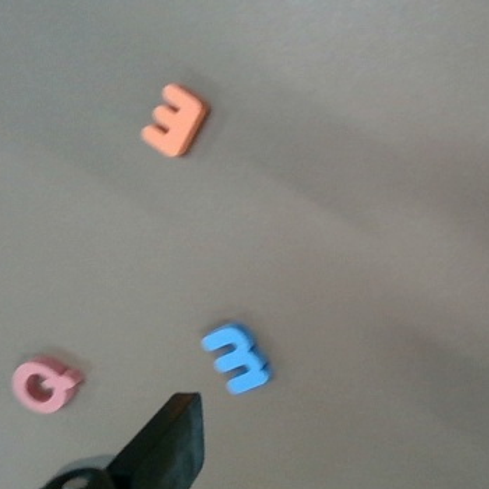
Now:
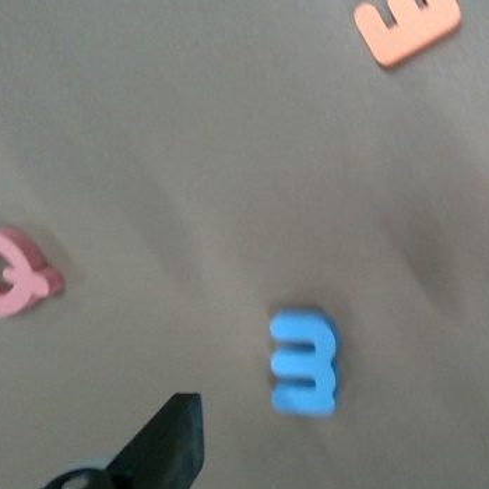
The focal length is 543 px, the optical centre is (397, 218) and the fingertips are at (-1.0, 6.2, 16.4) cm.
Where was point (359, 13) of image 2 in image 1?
[144, 134]
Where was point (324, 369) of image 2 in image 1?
[249, 356]
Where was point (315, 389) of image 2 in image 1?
[249, 372]
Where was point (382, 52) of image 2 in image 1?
[171, 149]
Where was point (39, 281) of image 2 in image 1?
[66, 380]
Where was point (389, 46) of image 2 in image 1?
[173, 144]
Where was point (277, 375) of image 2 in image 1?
[222, 373]
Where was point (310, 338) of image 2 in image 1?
[230, 341]
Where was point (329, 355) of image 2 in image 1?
[246, 346]
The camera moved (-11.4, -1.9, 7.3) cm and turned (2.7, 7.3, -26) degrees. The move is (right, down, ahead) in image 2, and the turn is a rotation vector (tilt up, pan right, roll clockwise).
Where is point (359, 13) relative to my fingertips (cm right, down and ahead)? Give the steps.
In image 1: (144, 134)
Lens distortion: small
Corrected for the turn = (144, 134) rotated by (-2.7, -7.3, 26) degrees = (122, 31)
Disparity in x = 122 - 359 = -237 px
Pixels from centre = 122 - 397 = -275 px
Depth = (focal length * move right - pixels from centre * move ahead) / disparity = (543 * (-11.4) - (-275) * 7.3) / (-237) = (-6190.2 - (-2007.5)) / (-237) = -4182.7 / (-237) = 17.6 cm
Right of the camera = (x - centre x) * depth / focal length = (359 - 397) * 17.6 / 543 = -1.2 cm
Down from the camera = (y - centre y) * depth / focal length = (13 - 218) * 17.6 / 543 = -6.6 cm
Offset = (right, down, depth) - fingertips = (-1.2, -6.6, 17.6) - (-1.0, 6.2, 16.4) = (-0.2, -12.8, 1.2) cm
Would the fingertips close on that exact spot? no
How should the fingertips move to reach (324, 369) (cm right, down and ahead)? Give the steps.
In image 1: (249, 356)
Lens distortion: small
Corrected for the turn = (249, 356) rotated by (-2.7, -7.3, 26) degrees = (117, 290)
Disparity in x = 117 - 324 = -207 px
Pixels from centre = 117 - 397 = -280 px
Depth = (focal length * move right - pixels from centre * move ahead) / disparity = (543 * (-11.4) - (-280) * 7.3) / (-207) = (-6190.2 - (-2044)) / (-207) = -4146.2 / (-207) = 20.0 cm
Right of the camera = (x - centre x) * depth / focal length = (324 - 397) * 20.0 / 543 = -2.7 cm
Down from the camera = (y - centre y) * depth / focal length = (369 - 218) * 20.0 / 543 = 5.6 cm
Offset = (right, down, depth) - fingertips = (-2.7, 5.6, 20.0) - (-1.0, 6.2, 16.4) = (-1.7, -0.6, 3.6) cm
Would the fingertips close on that exact spot? no
